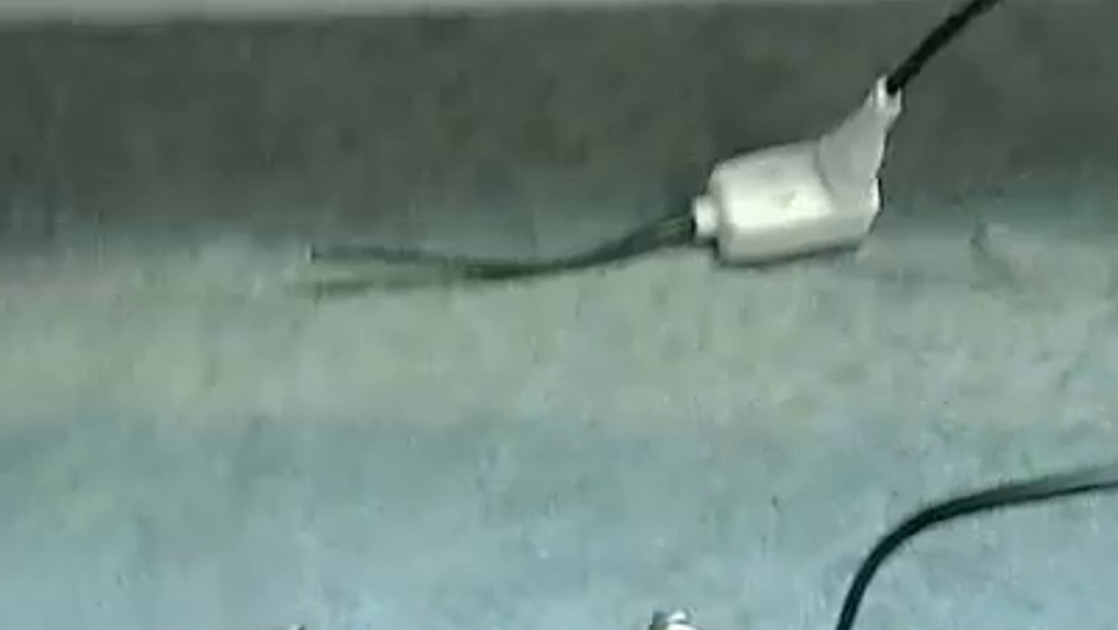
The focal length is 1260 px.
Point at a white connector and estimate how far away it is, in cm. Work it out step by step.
Position in the image: (790, 199)
Edges: (788, 145), (840, 246)
Size in pixels = √((840 - 788)² + (246 - 145)²) = 114 px
Actual size ≈ 4.3 cm
Depth = focal length × actual size / size in pixels = 1260 × 4.3 / 114 = 47.5 cm
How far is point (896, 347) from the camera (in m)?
0.429
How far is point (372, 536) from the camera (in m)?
0.439
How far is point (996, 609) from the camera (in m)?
0.379
